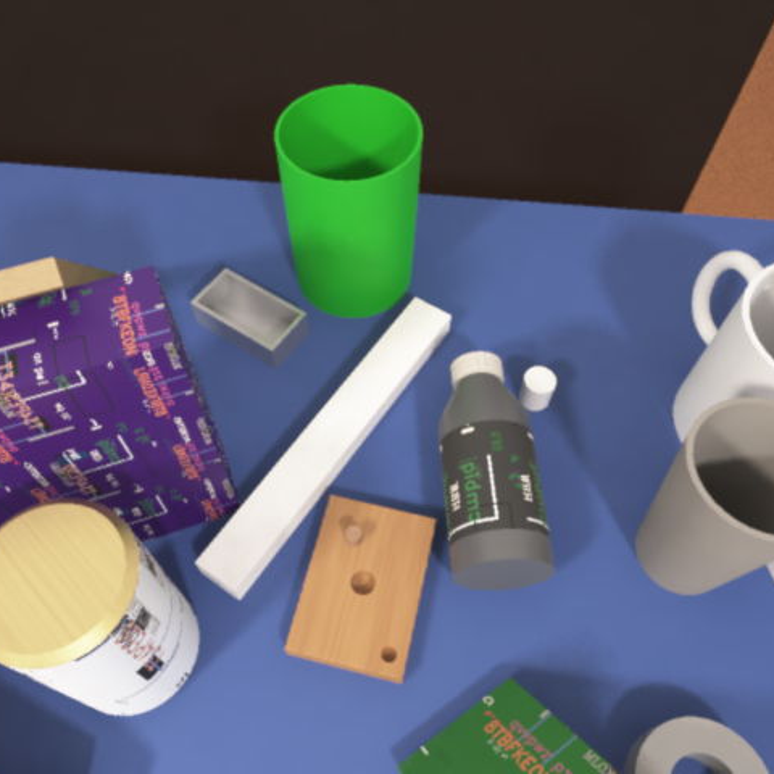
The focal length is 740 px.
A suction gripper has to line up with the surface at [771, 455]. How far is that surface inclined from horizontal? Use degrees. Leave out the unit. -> 84
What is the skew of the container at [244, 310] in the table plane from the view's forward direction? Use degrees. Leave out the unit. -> 57
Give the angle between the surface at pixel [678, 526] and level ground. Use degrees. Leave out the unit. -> 85
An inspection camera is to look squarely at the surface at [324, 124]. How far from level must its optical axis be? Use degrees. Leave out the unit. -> 1
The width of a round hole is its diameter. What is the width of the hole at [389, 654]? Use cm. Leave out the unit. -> 0.8
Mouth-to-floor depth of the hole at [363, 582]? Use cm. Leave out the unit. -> 0.7
